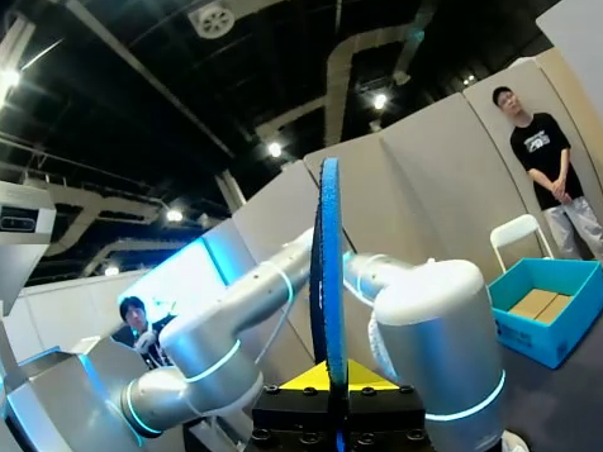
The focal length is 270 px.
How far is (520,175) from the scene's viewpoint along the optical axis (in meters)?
1.55

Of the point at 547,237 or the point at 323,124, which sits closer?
the point at 547,237

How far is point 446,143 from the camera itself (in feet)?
5.86

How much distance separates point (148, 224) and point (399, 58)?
6664 millimetres

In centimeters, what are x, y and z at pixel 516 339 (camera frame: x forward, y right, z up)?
(49.5, 57.3, -29.2)

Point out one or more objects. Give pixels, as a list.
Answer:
- insole (331, 281)

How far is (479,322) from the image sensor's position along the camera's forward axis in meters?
0.15

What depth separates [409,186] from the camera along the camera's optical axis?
75.76 inches

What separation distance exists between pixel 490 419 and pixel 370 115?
6.16m

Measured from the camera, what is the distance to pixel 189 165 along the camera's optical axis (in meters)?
5.40

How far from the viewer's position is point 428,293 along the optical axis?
16.2 cm

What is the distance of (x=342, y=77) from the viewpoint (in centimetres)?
458.2

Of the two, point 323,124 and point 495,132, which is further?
point 323,124

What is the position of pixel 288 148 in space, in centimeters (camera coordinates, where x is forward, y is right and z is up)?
(595.8, -33.6, 177.6)

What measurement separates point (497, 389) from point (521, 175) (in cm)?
215.5

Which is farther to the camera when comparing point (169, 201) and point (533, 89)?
point (169, 201)

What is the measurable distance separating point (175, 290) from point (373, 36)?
4.71 metres

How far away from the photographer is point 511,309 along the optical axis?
0.70m
